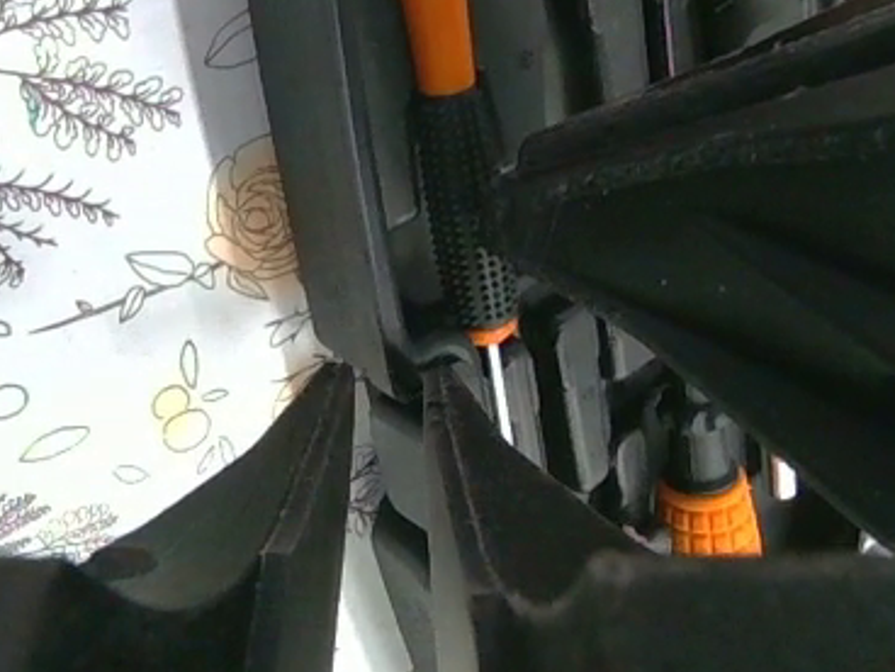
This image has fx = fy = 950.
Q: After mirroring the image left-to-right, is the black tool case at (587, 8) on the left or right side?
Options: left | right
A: left
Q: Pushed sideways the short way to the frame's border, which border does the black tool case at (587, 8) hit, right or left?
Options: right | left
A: right
